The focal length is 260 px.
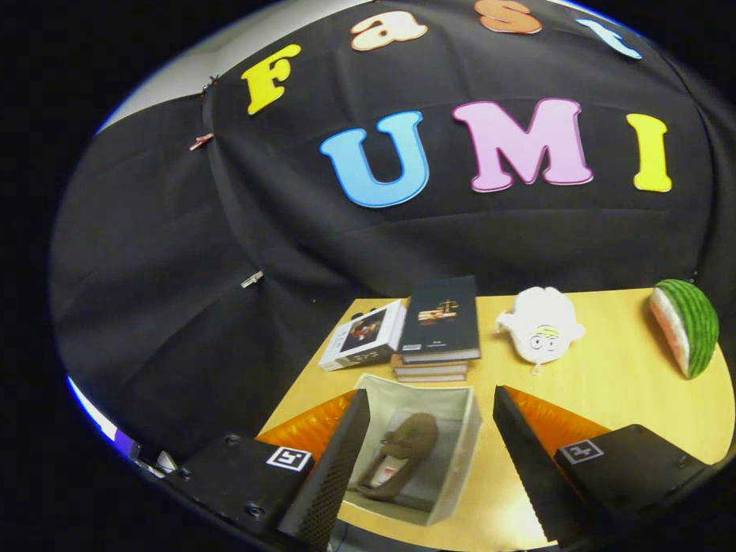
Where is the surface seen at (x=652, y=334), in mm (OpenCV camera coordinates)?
(655, 155, 317)

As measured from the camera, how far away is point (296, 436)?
0.306 feet

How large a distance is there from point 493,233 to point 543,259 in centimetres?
19.3

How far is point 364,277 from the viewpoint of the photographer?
3.145 ft

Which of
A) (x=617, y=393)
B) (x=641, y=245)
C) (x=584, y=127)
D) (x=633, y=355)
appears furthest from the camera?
(x=641, y=245)

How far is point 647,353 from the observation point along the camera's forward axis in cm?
29.3

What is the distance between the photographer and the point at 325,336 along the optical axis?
45.13 inches

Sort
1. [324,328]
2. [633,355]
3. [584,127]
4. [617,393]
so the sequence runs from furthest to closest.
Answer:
[324,328] > [584,127] > [633,355] > [617,393]

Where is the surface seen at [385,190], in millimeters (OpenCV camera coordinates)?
(43, -304, 773)

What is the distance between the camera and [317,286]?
1066mm

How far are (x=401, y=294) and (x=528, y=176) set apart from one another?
631mm

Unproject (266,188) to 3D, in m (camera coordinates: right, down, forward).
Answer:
(-0.402, -0.377, 0.896)

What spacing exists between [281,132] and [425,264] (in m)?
0.773

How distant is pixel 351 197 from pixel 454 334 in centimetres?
60.0

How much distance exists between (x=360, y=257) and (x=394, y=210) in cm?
22.9

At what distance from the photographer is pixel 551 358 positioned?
0.404 metres

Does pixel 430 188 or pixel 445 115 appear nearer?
pixel 445 115

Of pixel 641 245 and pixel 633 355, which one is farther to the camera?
pixel 641 245

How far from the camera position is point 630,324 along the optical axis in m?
0.384

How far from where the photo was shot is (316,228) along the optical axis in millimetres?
920

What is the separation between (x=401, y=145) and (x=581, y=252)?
2.196 feet

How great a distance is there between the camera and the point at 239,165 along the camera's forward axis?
2.922 feet

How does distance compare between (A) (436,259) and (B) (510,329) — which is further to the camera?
(A) (436,259)
